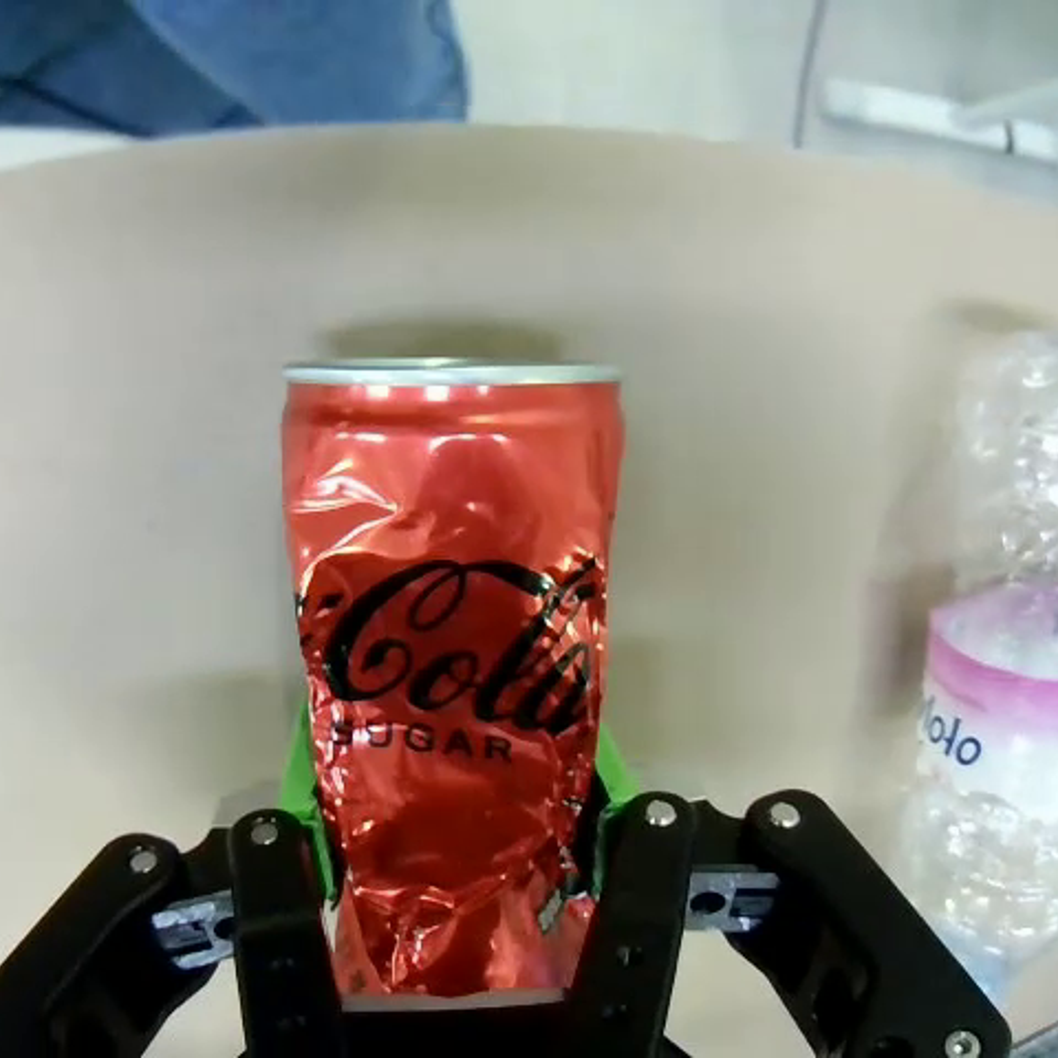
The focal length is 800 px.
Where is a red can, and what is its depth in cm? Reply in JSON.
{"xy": [450, 483], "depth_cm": 10.0}
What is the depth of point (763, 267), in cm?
13.3
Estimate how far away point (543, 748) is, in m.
0.110
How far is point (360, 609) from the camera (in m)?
0.105
